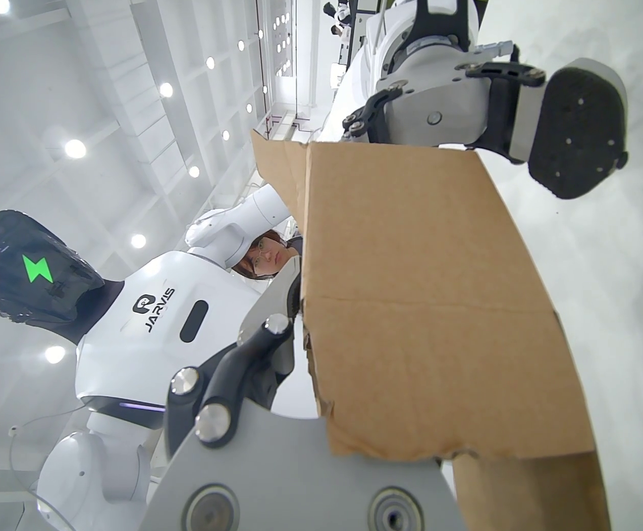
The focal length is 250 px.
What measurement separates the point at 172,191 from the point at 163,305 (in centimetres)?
501.6

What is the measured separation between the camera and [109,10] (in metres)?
2.718

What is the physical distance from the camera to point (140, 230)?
4.015m

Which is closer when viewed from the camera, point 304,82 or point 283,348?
point 283,348

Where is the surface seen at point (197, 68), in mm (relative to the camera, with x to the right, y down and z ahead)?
(-2320, -3692, 4116)

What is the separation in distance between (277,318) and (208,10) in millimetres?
6485

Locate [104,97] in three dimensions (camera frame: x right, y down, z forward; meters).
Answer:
(-3.263, -2.508, 3.193)

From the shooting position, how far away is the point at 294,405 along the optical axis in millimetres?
416

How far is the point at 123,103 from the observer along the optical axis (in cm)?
326.5

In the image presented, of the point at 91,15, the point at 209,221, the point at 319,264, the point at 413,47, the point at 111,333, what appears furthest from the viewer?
the point at 91,15

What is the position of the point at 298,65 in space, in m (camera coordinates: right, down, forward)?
(-0.596, -5.095, 5.730)

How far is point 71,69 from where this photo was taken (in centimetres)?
270.1

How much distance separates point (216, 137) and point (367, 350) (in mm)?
6137

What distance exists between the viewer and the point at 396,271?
0.076m

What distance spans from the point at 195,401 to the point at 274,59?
793.1 cm

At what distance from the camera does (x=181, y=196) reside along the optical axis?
458.7 centimetres

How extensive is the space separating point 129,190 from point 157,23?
265.7 centimetres

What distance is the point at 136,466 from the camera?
0.353 metres

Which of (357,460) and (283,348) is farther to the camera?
(283,348)

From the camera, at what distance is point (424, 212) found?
0.302 ft

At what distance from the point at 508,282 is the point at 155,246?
527.1 cm

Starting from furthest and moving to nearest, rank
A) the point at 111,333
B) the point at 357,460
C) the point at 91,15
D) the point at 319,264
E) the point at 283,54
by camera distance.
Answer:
the point at 283,54, the point at 91,15, the point at 111,333, the point at 319,264, the point at 357,460

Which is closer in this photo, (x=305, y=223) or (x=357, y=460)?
(x=357, y=460)
